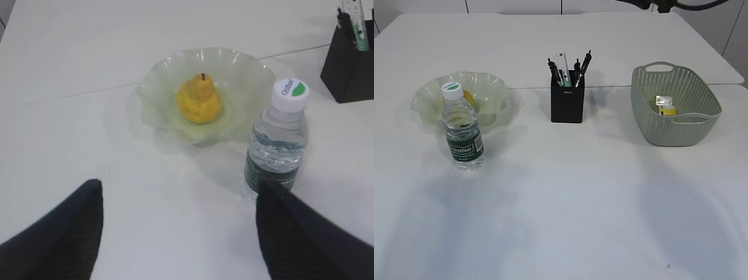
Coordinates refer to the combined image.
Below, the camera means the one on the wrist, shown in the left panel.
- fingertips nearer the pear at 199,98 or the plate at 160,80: pear
